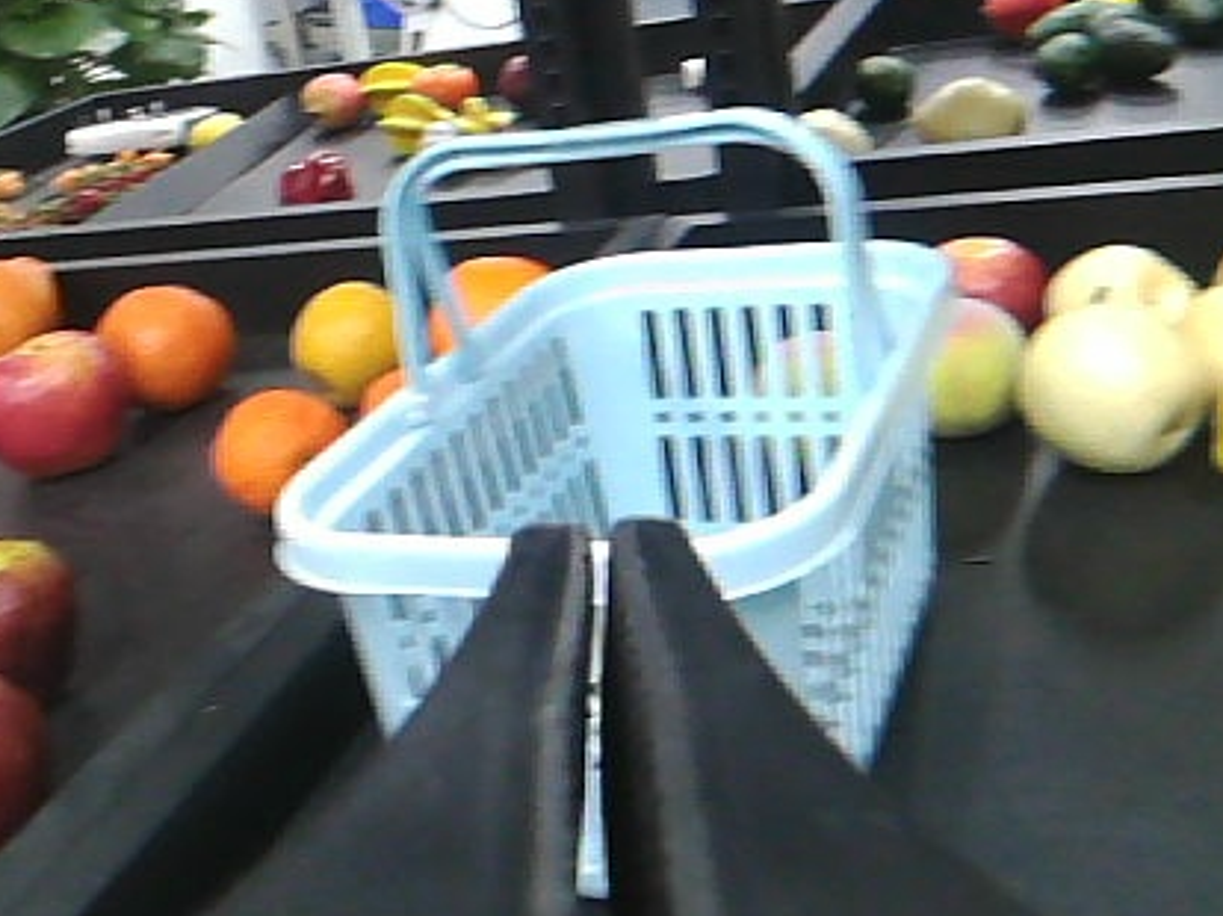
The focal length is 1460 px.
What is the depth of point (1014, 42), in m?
1.63
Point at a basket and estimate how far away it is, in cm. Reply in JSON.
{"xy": [728, 391], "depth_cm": 73.5}
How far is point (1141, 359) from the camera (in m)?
0.70
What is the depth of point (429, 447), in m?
0.57
